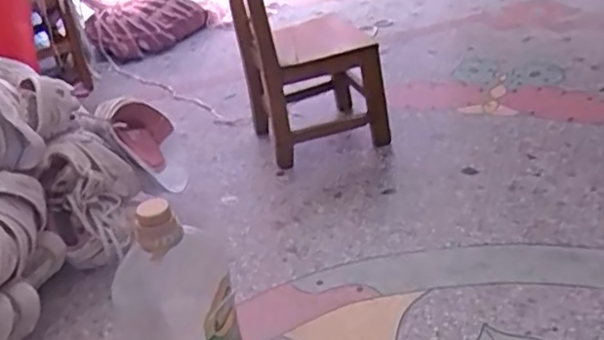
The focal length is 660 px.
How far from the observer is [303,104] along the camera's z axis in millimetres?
1752

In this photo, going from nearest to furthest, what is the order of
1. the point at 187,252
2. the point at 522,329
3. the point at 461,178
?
the point at 187,252 < the point at 522,329 < the point at 461,178

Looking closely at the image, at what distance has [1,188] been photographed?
3.513ft

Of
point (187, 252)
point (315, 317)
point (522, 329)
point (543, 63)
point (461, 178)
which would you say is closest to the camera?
point (187, 252)

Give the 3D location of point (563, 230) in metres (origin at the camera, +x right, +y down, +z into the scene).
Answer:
(0.477, 0.110, 1.198)

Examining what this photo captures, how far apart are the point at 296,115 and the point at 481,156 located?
0.527 metres

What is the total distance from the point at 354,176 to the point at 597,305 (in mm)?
589

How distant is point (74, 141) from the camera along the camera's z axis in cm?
121.3

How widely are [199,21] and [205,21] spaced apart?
0.071ft

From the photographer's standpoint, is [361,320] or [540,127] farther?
[540,127]

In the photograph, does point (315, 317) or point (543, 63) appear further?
point (543, 63)

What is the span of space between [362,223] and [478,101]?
635 millimetres

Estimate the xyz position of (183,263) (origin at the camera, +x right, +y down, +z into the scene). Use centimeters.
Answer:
(-16.4, 13.0, 91.1)

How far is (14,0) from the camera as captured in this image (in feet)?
6.011

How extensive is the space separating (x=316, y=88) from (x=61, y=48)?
0.919 m

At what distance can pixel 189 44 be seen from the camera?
7.727 feet

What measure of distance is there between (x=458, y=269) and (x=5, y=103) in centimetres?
84.6

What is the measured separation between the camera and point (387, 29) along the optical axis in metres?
2.258

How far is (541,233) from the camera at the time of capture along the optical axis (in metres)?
1.203

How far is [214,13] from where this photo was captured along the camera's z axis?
8.132 feet

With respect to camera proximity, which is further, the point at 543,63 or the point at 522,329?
the point at 543,63

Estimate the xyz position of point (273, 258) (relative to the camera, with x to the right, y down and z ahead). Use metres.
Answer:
(-0.054, 0.167, 1.238)

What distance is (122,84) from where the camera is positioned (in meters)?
2.113
